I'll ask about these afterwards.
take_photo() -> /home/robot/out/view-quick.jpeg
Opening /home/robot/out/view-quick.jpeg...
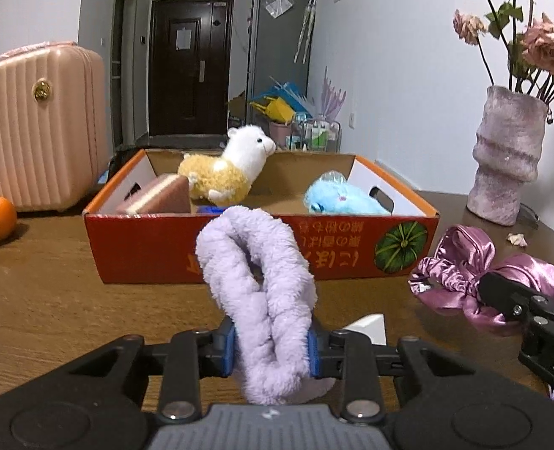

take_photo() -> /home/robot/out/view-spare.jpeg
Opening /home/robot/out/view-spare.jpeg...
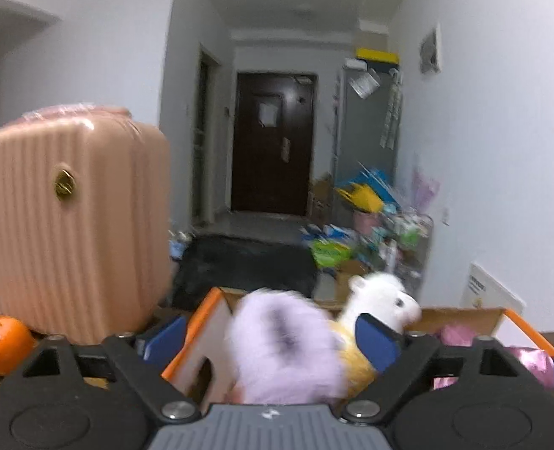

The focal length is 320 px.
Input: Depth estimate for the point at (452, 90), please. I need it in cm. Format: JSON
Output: {"value_cm": 142.7}
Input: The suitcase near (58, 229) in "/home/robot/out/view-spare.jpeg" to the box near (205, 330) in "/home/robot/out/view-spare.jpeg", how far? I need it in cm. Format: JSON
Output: {"value_cm": 15.7}
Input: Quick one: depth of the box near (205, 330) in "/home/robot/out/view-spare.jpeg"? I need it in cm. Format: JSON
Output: {"value_cm": 24.3}
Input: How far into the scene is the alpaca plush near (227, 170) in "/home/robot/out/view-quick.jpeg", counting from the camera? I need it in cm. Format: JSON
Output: {"value_cm": 38.4}
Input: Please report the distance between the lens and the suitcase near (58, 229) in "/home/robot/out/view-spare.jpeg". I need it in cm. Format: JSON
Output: {"value_cm": 22.7}
